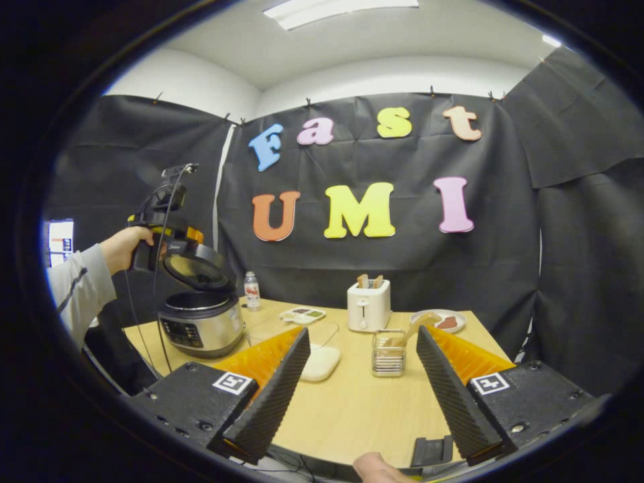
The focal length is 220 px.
- What's the depth to the surface at x=499, y=255? (in centimeters) Answer in JSON.
- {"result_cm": 74}
- What's the depth to the surface at x=211, y=179? (in centimeters) Answer in JSON.
- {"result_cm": 125}
- What's the depth to the surface at x=279, y=254? (in centimeters) Answer in JSON.
- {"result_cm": 119}
- What's the depth to the surface at x=465, y=233? (in centimeters) Answer in JSON.
- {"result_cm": 82}
- What's the depth to the surface at x=296, y=220? (in centimeters) Answer in JSON.
- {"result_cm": 118}
- What's the depth to the surface at x=496, y=271? (in centimeters) Answer in JSON.
- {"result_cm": 74}
- Tell me the distance from the viewpoint to the surface at x=270, y=243. (in centimeters) Answer in JSON.
- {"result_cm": 122}
- From the surface at x=296, y=220, how far is the surface at x=211, y=179? (in centimeters) Answer in JSON.
- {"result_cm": 70}
